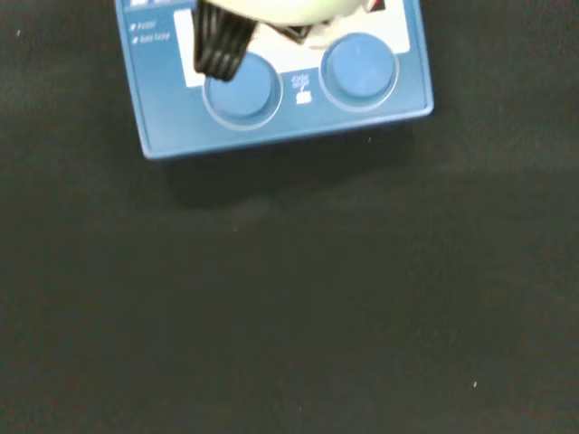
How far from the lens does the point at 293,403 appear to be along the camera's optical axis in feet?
0.922

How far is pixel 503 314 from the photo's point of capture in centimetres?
29.4

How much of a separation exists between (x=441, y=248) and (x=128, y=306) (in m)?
0.173

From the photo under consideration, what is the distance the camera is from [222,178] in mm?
315

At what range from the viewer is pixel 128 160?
1.043 feet

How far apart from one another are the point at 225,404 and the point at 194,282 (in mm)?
65

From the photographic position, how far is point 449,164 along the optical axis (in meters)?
0.317

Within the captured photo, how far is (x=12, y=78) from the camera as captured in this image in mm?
331

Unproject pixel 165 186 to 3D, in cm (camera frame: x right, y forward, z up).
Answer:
(-7.2, 31.4, 1.8)

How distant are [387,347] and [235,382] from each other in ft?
0.265

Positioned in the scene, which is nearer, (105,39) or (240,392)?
(240,392)

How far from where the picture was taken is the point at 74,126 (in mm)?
323

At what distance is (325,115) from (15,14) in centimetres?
20.6

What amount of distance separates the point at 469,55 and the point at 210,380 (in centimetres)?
24.0

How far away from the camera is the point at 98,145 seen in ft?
1.051

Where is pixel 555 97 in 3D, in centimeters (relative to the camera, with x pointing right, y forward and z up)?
(15.5, 32.8, 7.1)

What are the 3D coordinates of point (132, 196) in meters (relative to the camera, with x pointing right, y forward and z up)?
(-0.090, 0.312, 0.012)

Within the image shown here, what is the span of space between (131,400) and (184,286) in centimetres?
6.3

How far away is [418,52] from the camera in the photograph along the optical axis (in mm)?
291

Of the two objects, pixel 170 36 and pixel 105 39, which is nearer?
pixel 170 36

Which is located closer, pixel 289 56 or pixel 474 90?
pixel 289 56
